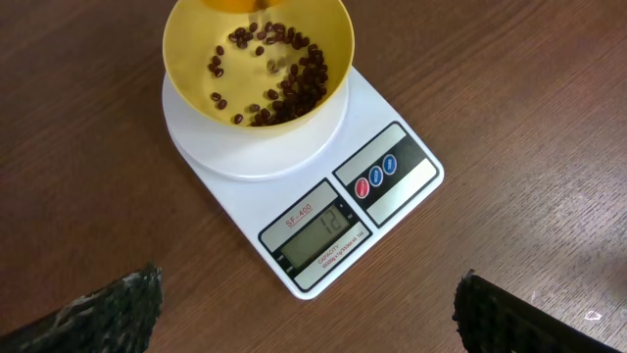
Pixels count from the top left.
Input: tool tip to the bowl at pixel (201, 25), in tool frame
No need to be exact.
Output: left by 79 millimeters, up by 70 millimeters, forward by 174 millimeters
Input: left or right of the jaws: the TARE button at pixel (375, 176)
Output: right
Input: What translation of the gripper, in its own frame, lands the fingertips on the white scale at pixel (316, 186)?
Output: right by 2 millimeters, down by 41 millimeters, forward by 143 millimeters
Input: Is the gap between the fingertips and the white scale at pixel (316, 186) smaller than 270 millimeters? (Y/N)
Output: Y
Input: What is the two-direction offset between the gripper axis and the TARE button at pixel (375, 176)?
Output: right by 48 millimeters, down by 36 millimeters
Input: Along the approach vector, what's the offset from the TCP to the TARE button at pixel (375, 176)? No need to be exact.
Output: 151 millimeters
